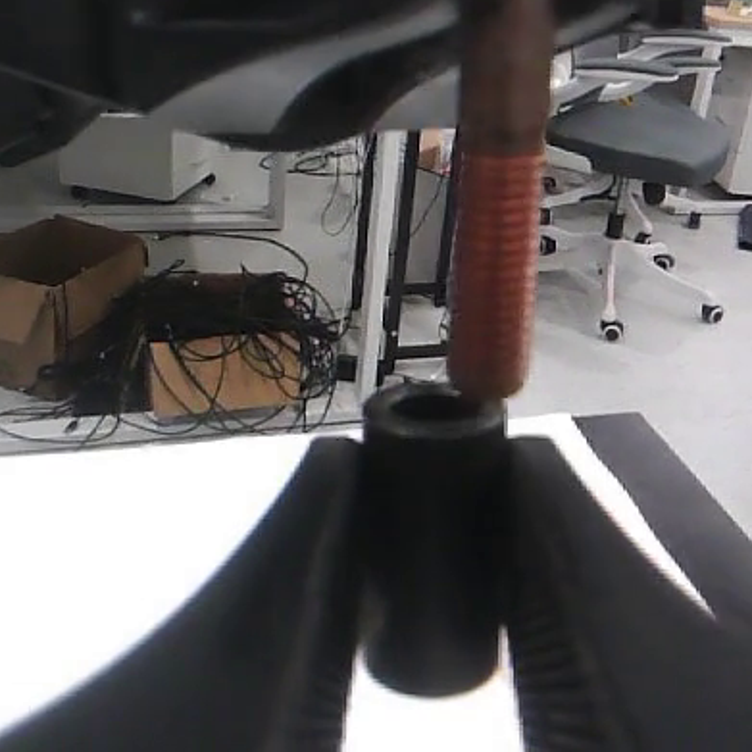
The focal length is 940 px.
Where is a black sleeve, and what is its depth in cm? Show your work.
Pixel: (431, 541)
Edges: (433, 383), (433, 697)
Size in the image = 697 - 383 = 314 px
Real size: about 3.5 cm
Depth = focal length * real size / size in the image = 940 * 3.5 / 314 = 10.5 cm
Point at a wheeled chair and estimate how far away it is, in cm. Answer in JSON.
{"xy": [635, 135], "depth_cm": 265.6}
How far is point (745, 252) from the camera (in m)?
3.330
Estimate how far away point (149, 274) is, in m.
2.557
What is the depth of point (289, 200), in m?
3.298
